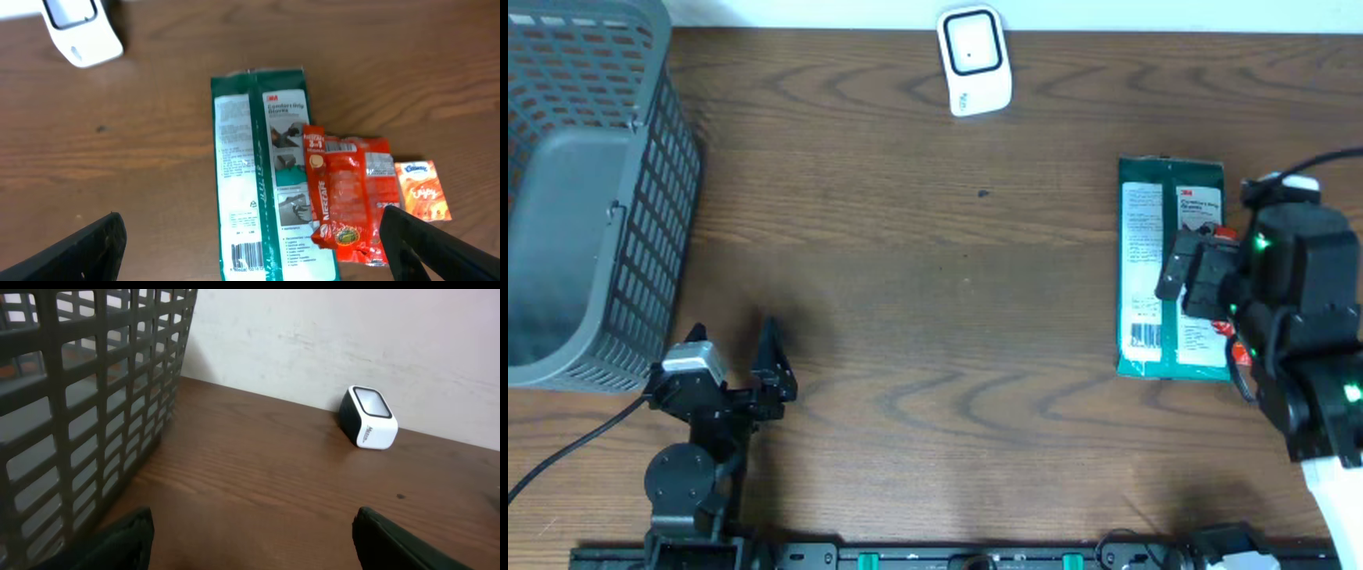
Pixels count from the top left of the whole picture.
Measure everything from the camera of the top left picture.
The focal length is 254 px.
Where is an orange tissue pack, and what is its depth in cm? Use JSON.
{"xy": [422, 189], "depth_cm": 31.1}
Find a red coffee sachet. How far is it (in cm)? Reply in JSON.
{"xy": [344, 194], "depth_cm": 30.9}
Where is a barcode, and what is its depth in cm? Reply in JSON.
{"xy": [245, 255], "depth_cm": 29.5}
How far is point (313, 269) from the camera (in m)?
0.28
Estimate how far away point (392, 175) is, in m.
0.32
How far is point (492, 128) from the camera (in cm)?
36.9
